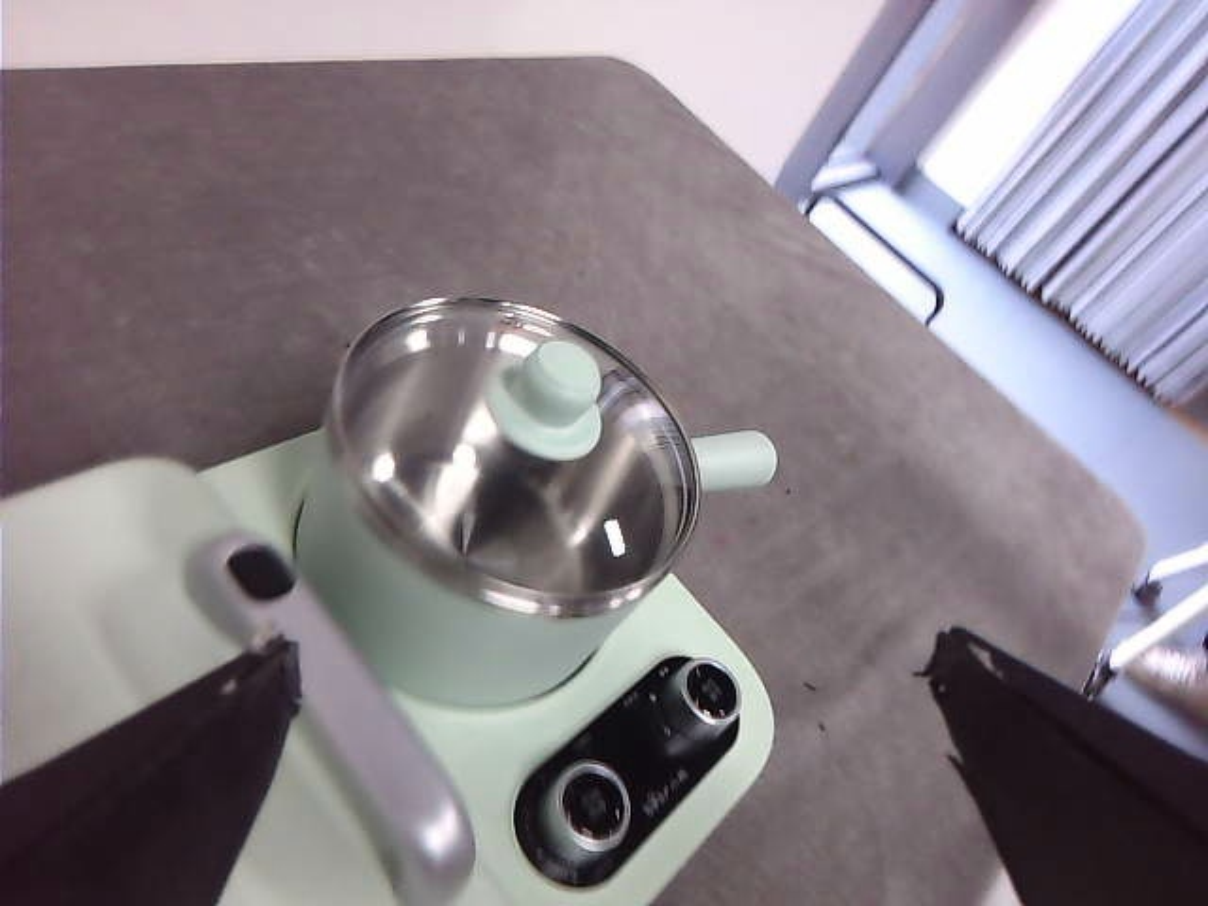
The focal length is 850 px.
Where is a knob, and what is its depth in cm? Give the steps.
Location: (586, 810)
Endpoints: (540, 812), (629, 812)
Apparent size = 629 − 540 = 89 px
Real size ≈ 3.6 cm
Depth = focal length × real size ÷ apparent size = 850 × 3.6 ÷ 89 = 34.4 cm
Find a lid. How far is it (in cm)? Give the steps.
Location: (514, 457)
Endpoints: (338, 374), (685, 536)
Apparent size = √((685 − 338)² + (536 − 374)²) = 383 px
Real size ≈ 15.3 cm
Depth = focal length × real size ÷ apparent size = 850 × 15.3 ÷ 383 = 34.0 cm
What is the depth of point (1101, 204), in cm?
299.3
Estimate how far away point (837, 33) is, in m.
1.42
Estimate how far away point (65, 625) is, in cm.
28.8
